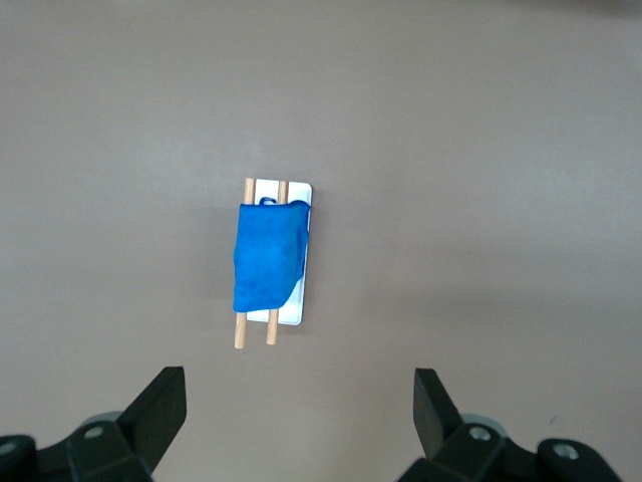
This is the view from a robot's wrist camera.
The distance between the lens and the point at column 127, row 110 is 0.662 m.
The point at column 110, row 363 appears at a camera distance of 0.708 m.
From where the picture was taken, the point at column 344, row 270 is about 0.664 m away.
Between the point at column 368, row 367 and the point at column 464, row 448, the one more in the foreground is the point at column 464, row 448.
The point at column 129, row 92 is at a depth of 0.659 m.
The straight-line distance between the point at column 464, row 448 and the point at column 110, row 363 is 0.762 m.
